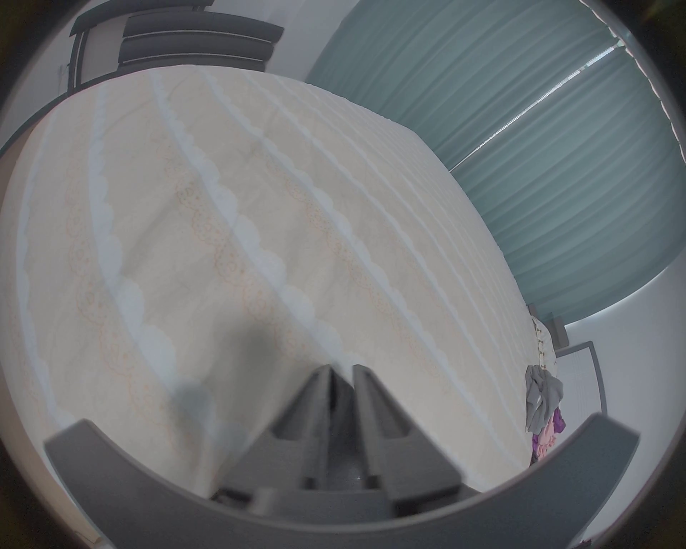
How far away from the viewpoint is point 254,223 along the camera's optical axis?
0.116m

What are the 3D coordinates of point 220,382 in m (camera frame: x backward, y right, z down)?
(-0.073, -0.060, 0.053)

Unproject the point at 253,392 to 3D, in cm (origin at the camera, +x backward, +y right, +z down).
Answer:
(-8.0, -4.5, 6.0)

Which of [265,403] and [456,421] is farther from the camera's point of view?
[456,421]

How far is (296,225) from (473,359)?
10.88 inches

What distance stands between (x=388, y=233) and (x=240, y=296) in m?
0.163

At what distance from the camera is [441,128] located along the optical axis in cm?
104.6

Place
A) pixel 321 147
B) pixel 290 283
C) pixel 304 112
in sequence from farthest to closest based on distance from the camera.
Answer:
1. pixel 304 112
2. pixel 321 147
3. pixel 290 283

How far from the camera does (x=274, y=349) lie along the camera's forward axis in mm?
95

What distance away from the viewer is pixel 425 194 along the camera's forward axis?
0.351 meters

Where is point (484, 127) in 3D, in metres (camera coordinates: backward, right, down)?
(-0.871, 0.992, -1.027)

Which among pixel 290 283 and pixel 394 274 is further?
pixel 394 274

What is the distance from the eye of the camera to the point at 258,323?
96 millimetres

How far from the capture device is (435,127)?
1.068 meters

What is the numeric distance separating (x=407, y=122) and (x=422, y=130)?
135 mm

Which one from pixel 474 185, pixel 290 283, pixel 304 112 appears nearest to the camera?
pixel 290 283

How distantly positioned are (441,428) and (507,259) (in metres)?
1.656

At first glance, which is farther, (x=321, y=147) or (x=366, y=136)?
(x=366, y=136)

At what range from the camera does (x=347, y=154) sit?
9.23 inches

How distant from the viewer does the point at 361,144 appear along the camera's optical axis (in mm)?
283

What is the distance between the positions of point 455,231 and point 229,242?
0.426m

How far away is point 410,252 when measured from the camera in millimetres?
213

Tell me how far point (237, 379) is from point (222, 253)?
0.231ft
